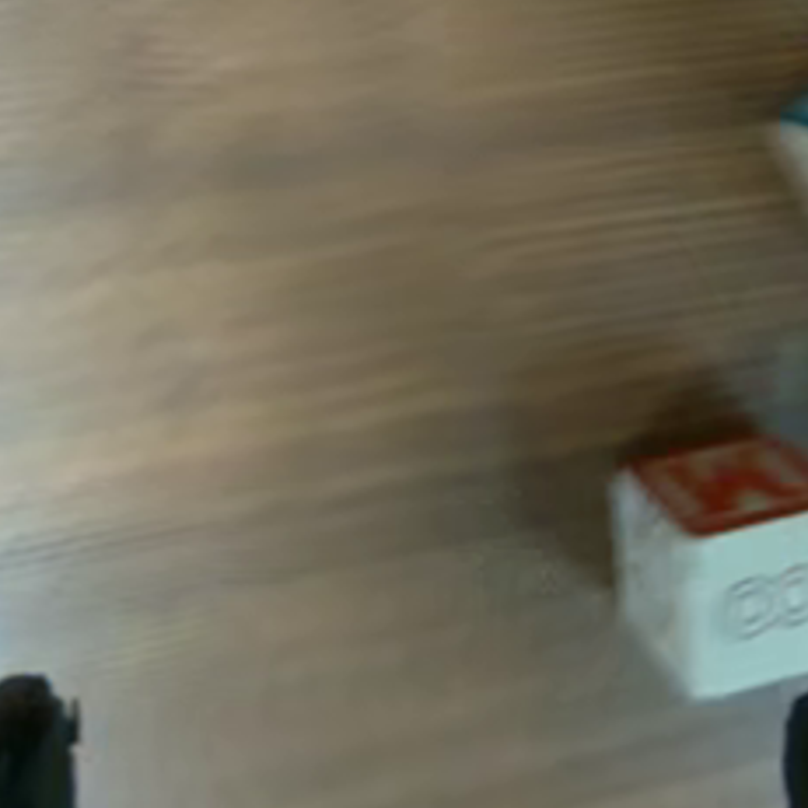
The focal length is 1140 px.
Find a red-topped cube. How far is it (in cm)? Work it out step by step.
Location: (732, 557)
Endpoints: (710, 440), (771, 684)
Size in pixels = sqrt((771 - 710)**2 + (684 - 440)**2) = 252 px
Physical size ~ 4.2 cm
Depth = focal length * physical size / size in pixels = 1140 * 4.2 / 252 = 19.0 cm
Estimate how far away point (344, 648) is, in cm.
19.8
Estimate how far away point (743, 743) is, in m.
0.228
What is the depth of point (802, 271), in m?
0.197
